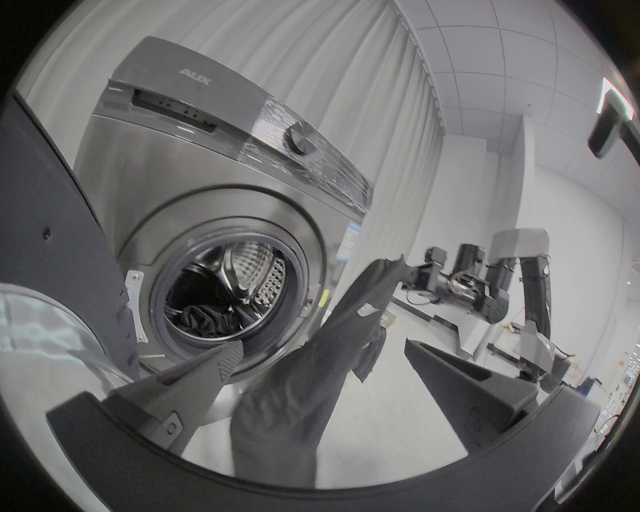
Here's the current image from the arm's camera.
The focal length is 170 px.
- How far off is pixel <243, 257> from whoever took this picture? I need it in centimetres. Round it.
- 61 centimetres.
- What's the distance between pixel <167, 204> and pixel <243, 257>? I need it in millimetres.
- 455 millimetres.
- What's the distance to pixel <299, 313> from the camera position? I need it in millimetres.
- 457 millimetres.
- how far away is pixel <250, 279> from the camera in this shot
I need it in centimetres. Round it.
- 66 centimetres.
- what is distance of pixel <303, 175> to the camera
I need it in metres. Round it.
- 0.29 metres.
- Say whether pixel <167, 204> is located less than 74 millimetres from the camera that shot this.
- No.
